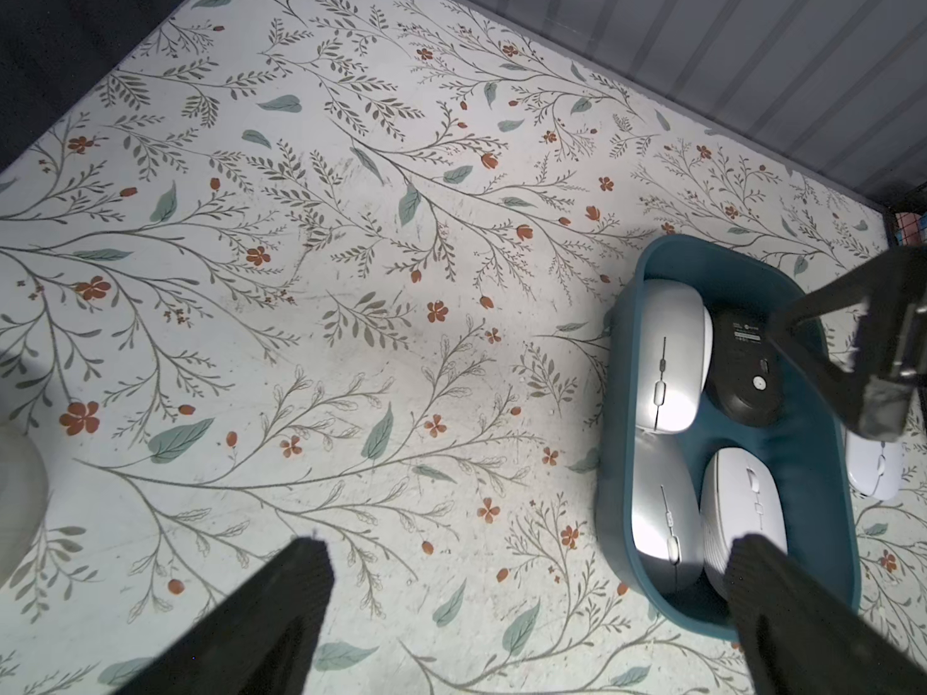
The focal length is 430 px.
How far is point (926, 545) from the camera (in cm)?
36.3
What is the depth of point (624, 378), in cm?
28.0
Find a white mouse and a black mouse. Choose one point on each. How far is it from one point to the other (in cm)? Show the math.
White mouse: at (677, 323), depth: about 30.7 cm
Black mouse: at (744, 386), depth: about 33.3 cm
Gap in the image plane: about 7.8 cm
Depth gap = 33.3 - 30.7 = 2.6 cm
Distance = sqrt(gap in the image plane^2 + depth gap^2) = sqrt(7.8^2 + 2.6^2) = 8.2 cm
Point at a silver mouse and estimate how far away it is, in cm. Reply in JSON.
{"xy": [668, 533], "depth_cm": 27.8}
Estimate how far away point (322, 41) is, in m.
0.383
